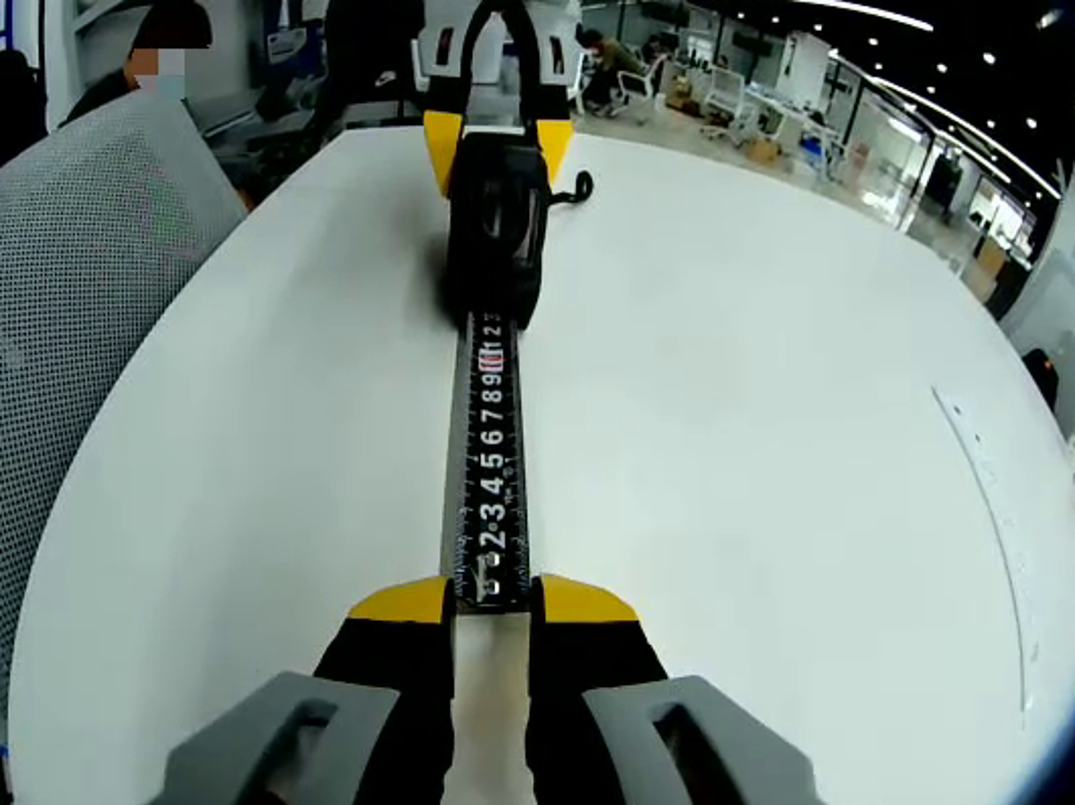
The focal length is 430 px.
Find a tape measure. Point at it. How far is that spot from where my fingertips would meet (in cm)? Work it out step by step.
Where the fingertips would meet: at (507, 563), depth: about 12.5 cm
Tape measure: at (491, 554), depth: about 11.9 cm
Ahead = object depth - fingertip depth = 11.9 - 12.5 = -0.6 cm
Right of the fingertips: about -0.5 cm
Down from the fingertips: about -0.6 cm
Straight-line distance = sqrt(ahead^2 + right^2 + down^2) = sqrt((-0.6)^2 + (-0.5)^2 + (-0.6)^2) = 1.0 cm
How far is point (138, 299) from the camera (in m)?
0.219
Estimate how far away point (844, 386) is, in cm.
20.3
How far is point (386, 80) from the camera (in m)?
0.867
